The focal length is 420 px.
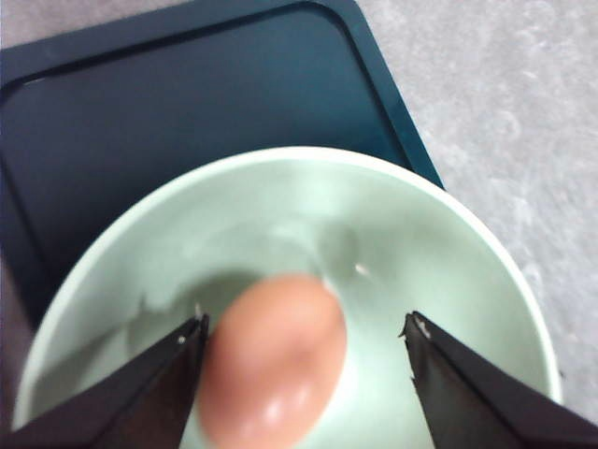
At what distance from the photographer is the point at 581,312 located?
19.4 centimetres

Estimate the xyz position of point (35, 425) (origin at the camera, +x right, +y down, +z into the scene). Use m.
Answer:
(-0.047, 0.034, 0.072)

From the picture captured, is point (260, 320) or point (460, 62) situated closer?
point (260, 320)

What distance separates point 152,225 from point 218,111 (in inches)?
2.81

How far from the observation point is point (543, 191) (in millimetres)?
201

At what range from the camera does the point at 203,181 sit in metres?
0.115

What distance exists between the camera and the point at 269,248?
15.3 centimetres

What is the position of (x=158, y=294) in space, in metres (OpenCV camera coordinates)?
(-0.048, 0.022, 0.133)

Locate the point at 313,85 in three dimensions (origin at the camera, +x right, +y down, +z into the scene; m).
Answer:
(0.001, -0.059, 0.181)

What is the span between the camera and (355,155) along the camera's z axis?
0.121 meters

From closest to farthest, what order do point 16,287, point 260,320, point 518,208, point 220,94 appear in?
point 260,320
point 16,287
point 220,94
point 518,208

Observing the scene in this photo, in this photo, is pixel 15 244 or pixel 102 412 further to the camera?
pixel 15 244

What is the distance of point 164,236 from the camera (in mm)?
123

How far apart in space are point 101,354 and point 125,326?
10mm

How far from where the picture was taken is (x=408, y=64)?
0.196 meters

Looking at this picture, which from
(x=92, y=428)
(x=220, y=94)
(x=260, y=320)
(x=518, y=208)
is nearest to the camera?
(x=92, y=428)

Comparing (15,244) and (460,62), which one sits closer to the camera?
(15,244)

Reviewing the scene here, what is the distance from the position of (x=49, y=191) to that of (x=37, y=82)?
0.041 meters

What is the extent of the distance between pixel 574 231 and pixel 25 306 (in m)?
0.229

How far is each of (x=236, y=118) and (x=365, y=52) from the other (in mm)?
64

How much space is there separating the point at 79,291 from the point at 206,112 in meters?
0.090

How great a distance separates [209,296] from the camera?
5.83 inches

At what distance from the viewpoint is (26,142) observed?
153mm
